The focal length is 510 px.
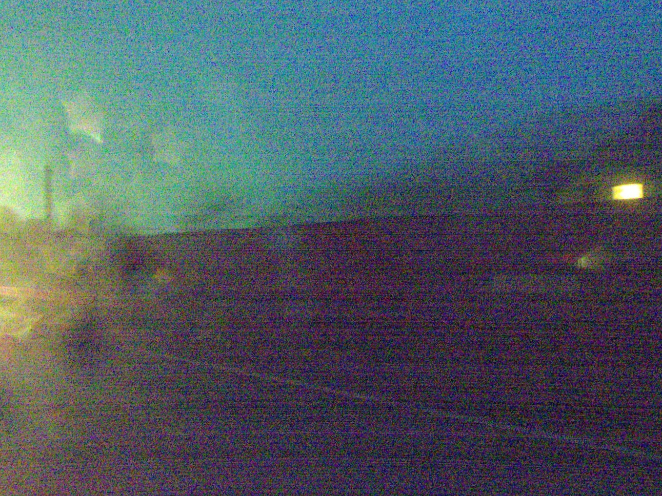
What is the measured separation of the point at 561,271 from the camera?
6.44m

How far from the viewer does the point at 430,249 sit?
7590 mm

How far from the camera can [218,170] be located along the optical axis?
10700 millimetres

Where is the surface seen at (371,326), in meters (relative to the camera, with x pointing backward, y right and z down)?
(-7.05, 0.55, 1.06)

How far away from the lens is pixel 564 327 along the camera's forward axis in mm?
5379

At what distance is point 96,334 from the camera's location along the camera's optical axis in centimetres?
1180

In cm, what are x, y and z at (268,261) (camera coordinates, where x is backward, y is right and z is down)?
(-982, -120, 25)

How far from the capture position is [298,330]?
30.2ft

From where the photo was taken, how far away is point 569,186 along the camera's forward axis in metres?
33.4

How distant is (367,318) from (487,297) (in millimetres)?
1658

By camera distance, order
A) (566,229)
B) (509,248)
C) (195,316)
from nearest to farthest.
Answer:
1. (566,229)
2. (509,248)
3. (195,316)

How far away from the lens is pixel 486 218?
701 centimetres

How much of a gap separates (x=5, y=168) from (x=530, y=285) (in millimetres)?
5865

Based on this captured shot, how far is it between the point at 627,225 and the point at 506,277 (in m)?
1.53

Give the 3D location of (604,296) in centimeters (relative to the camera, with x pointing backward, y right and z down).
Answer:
(-609, 322, 56)

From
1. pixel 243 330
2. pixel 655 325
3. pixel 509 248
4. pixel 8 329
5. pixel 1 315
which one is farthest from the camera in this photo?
pixel 1 315

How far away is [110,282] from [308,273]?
6.72m

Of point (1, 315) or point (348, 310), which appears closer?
point (348, 310)

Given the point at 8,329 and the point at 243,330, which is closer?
the point at 243,330

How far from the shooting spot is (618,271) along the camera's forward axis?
6.01m

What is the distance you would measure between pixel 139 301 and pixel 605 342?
882 centimetres

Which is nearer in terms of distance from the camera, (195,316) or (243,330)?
(195,316)

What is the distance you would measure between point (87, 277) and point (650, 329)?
12707 mm
